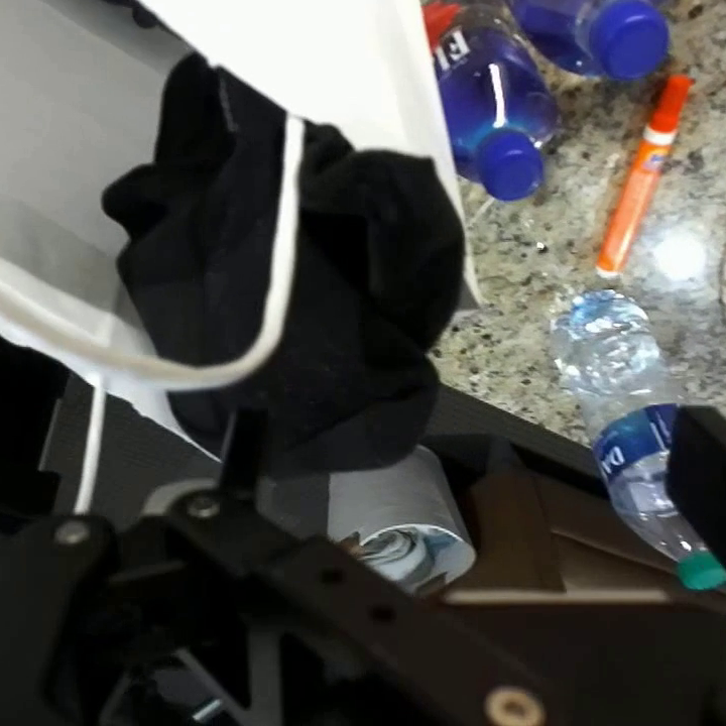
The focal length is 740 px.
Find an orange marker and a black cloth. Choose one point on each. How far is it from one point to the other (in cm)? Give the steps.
Orange marker: pixel (661, 127), depth ≈ 40.4 cm
Black cloth: pixel (344, 386), depth ≈ 19.1 cm
Offset in the image plane ≈ 22.1 cm
Depth offset = 40.4 - 19.1 = 21.3 cm
Total distance = sqrt(offset in the image plane^2 + depth offset^2) = sqrt(22.1^2 + 21.3^2) = 30.7 cm
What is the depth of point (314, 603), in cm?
8.6
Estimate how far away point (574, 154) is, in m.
0.429
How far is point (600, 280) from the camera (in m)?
0.498
